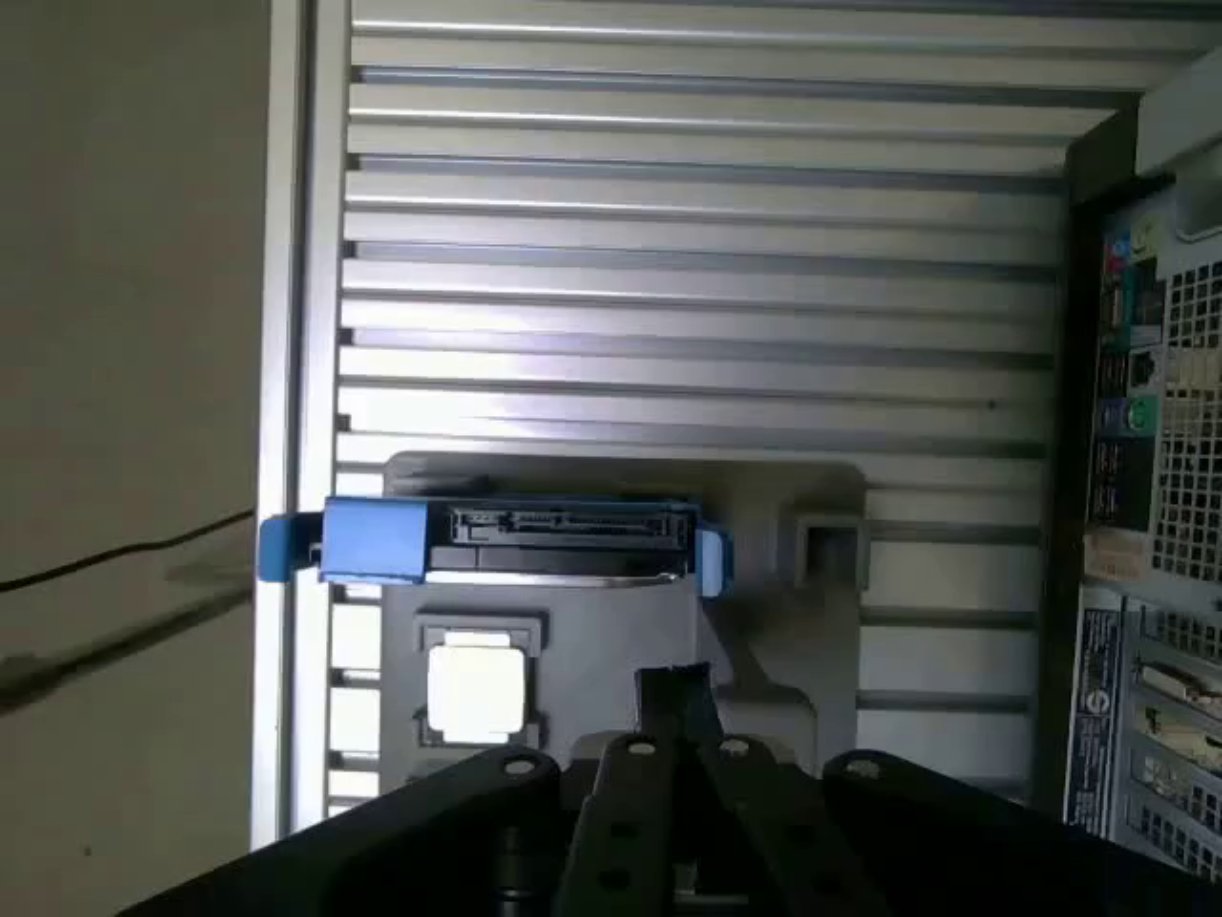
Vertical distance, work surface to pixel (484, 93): 0.0 cm
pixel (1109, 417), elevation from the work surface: 2.8 cm
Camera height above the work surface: 34.5 cm
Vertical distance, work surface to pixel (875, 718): 0.0 cm
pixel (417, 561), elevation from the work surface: 15.8 cm
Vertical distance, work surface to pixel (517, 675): 1.5 cm
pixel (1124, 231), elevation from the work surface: 3.3 cm
